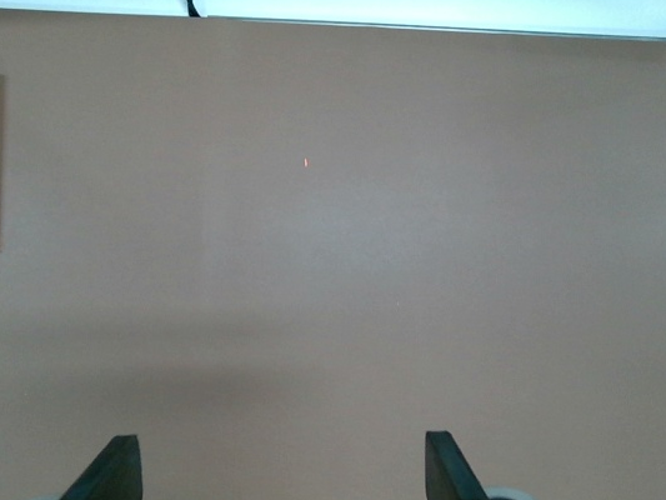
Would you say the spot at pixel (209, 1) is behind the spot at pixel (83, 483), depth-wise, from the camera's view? Yes.
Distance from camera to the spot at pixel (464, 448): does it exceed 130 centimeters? No.
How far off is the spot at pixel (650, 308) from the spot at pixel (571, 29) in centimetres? Going straight from the spot at pixel (571, 29) to the spot at pixel (650, 308) covers 41.2 centimeters.
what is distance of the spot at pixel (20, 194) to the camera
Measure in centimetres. Measured from the camera, the spot at pixel (20, 194) is 62.6 centimeters away.
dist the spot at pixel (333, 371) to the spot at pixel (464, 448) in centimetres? The distance of the spot at pixel (333, 371) from the spot at pixel (464, 448) is about 21.5 centimeters.
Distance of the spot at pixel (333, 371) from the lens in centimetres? The spot at pixel (333, 371) sits 65.9 centimeters from the camera.
